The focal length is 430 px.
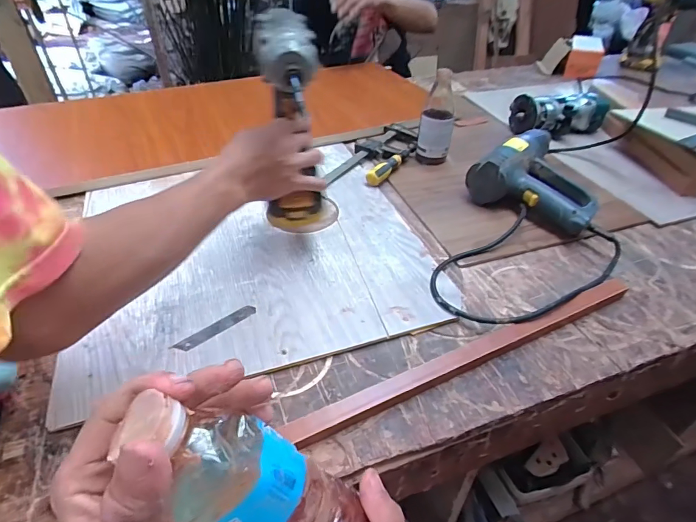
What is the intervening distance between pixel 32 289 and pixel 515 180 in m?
0.640

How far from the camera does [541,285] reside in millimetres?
592

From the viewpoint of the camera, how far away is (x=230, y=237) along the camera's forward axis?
643 mm

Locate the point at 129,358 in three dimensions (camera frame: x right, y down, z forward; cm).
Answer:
(-24.2, 10.9, 47.7)

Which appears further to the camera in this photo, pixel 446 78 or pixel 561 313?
pixel 446 78

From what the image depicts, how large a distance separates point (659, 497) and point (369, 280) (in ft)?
3.607

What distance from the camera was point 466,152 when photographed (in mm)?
928

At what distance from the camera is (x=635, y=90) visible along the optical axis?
110.1cm

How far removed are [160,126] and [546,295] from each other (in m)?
0.800

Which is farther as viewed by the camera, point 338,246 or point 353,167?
point 353,167

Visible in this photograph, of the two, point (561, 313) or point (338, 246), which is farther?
point (338, 246)

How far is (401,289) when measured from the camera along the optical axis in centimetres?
57.2

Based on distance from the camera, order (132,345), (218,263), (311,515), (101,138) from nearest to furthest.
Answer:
(311,515) < (132,345) < (218,263) < (101,138)

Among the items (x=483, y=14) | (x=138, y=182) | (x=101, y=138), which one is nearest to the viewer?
(x=138, y=182)

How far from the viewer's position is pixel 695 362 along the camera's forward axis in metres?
0.551

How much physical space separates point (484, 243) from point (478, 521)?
0.509 metres

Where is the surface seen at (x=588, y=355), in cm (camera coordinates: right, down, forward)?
(28.3, 11.1, 50.5)

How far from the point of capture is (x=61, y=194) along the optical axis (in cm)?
69.7

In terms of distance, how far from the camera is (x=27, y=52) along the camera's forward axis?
5.032ft

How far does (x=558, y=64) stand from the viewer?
1.258 metres

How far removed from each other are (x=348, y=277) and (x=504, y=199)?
313 mm

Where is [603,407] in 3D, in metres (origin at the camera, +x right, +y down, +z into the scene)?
(0.317, 0.183, 0.533)

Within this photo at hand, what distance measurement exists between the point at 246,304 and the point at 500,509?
66.0 centimetres
